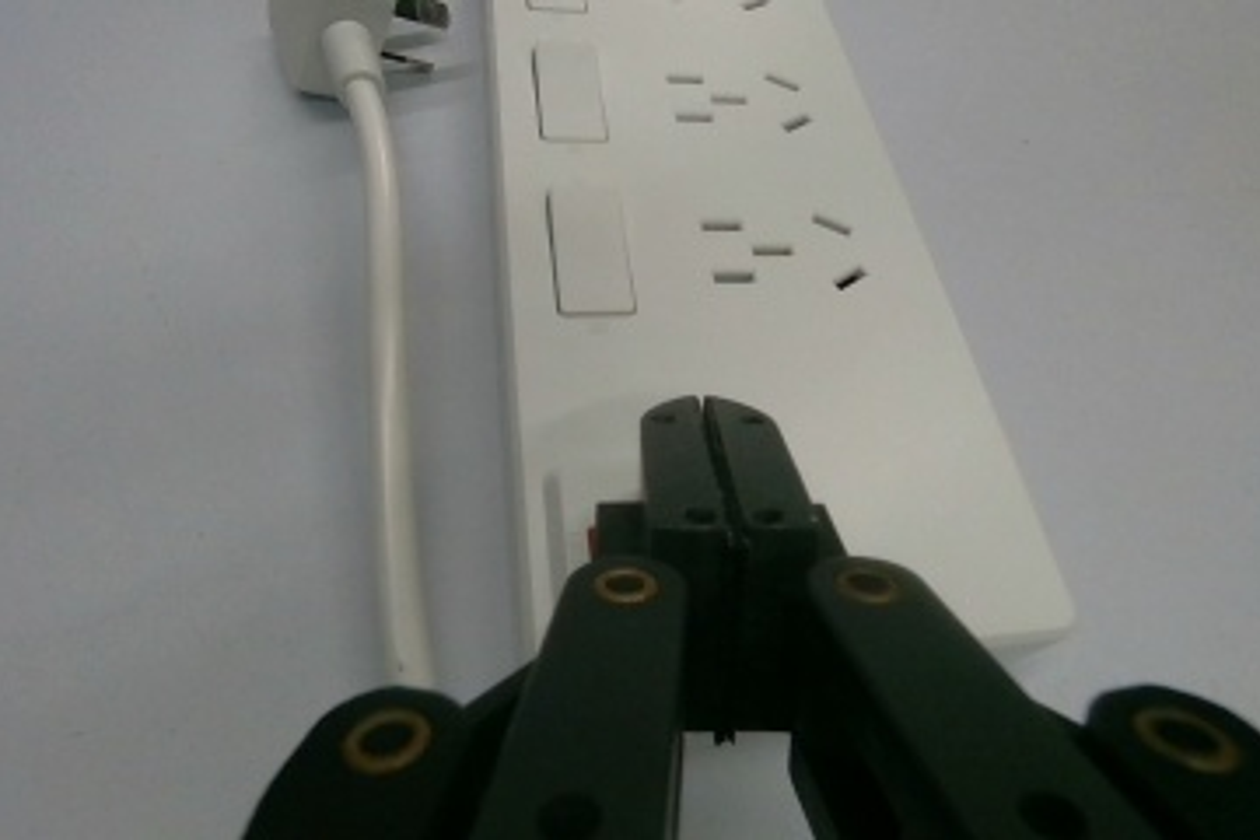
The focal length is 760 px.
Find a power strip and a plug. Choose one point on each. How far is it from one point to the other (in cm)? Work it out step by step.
Power strip: pixel (719, 264), depth ≈ 14.2 cm
Plug: pixel (309, 82), depth ≈ 17.8 cm
Gap across the image ≈ 10.5 cm
Depth gap = 17.8 − 14.2 = 3.6 cm
Total distance = √(gap across the image² + depth gap²) = √(10.5² + 3.6²) = 11.1 cm
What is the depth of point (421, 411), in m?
0.15
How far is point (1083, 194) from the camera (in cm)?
20.7
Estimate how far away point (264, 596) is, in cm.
12.5
